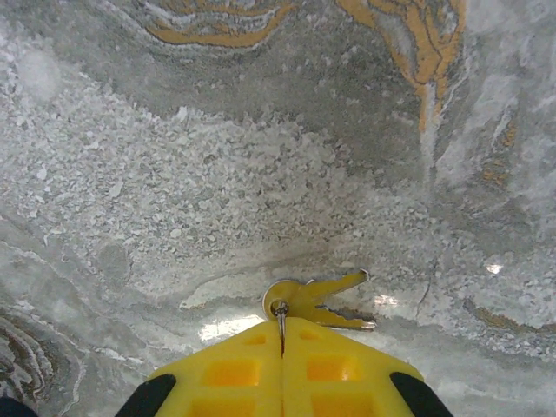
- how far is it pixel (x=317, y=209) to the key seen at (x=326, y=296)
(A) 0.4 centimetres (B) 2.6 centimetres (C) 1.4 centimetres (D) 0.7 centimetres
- B
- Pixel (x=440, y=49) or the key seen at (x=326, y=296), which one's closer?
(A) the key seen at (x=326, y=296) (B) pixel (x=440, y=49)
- B
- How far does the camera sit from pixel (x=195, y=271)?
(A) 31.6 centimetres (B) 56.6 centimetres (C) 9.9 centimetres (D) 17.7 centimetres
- C
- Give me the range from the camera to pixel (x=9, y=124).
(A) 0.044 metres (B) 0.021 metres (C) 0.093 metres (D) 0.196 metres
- C
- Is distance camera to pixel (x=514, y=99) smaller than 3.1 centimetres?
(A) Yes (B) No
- B
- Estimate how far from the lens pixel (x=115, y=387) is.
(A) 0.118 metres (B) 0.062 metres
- A
